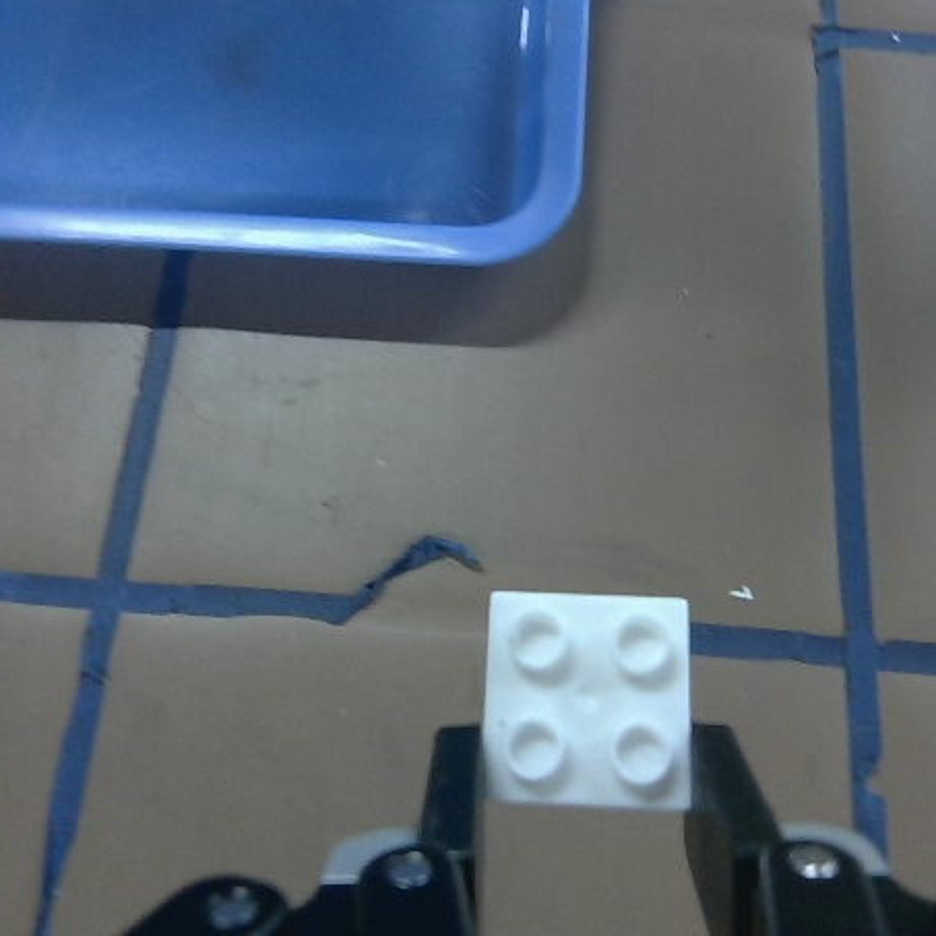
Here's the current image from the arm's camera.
object width the block:
3.1 centimeters
